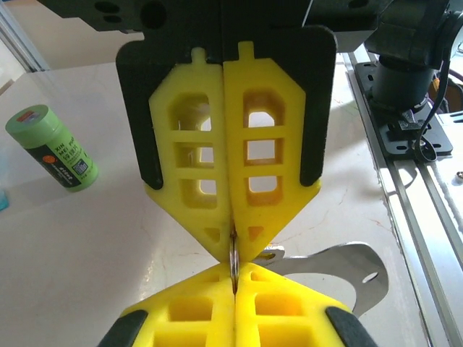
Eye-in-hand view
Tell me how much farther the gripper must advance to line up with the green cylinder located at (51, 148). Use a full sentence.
In the gripper's forward direction, the gap from the tips to the green cylinder located at (51, 148) measures 23.3 cm.
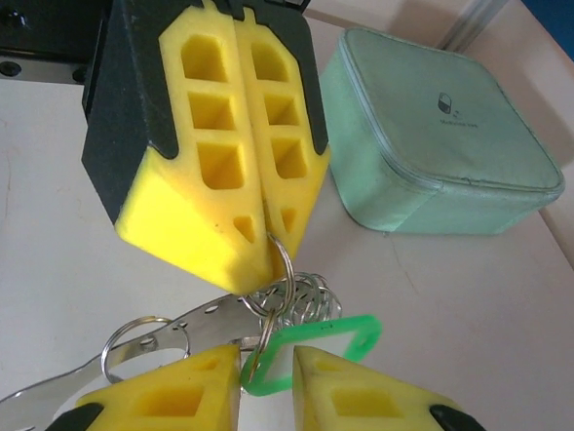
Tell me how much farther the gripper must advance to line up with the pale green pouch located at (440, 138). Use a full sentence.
In the gripper's forward direction, the gap from the tips to the pale green pouch located at (440, 138) measures 31.8 cm.
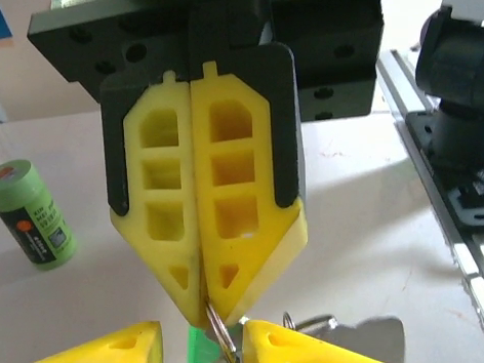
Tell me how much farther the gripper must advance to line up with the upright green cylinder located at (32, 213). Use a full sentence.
In the gripper's forward direction, the gap from the tips to the upright green cylinder located at (32, 213) measures 25.8 cm.
